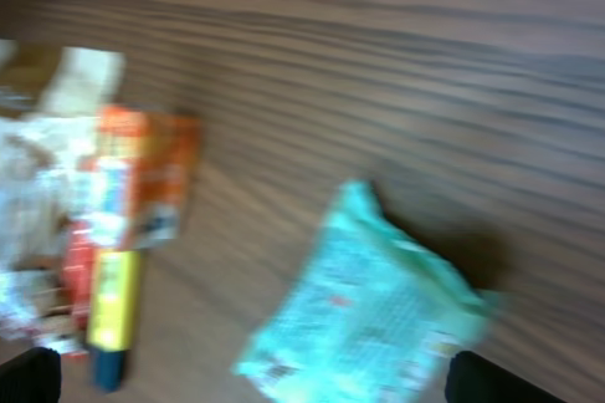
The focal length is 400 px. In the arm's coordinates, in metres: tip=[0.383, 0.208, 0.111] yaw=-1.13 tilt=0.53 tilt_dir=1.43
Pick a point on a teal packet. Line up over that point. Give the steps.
Teal packet: pixel (382, 311)
Going straight down, the gripper lands at: (349, 275)
Gap right in the picture ≈ 0.014 m
Gap up in the picture ≈ -0.014 m
Picture right, in the arm's axes = (cos(yaw), sin(yaw)) = (cos(-1.13), sin(-1.13)) = (0.427, -0.904)
Picture up, in the arm's axes = (-sin(yaw), cos(yaw)) = (0.904, 0.427)
Move = gap right × picture right + gap up × picture up = 0.014 × (0.427, -0.904) + (-0.014) × (0.904, 0.427) = (-0.007, -0.019) m
Goal = tip + move = (0.383, 0.208) + (-0.007, -0.019) = (0.376, 0.189) m
Distance to move = √((-0.007)² + (-0.019)²) = 0.02025 m
Lined up before the move (within 0.02 m)? 0.02025 ≥ 0.02, so no
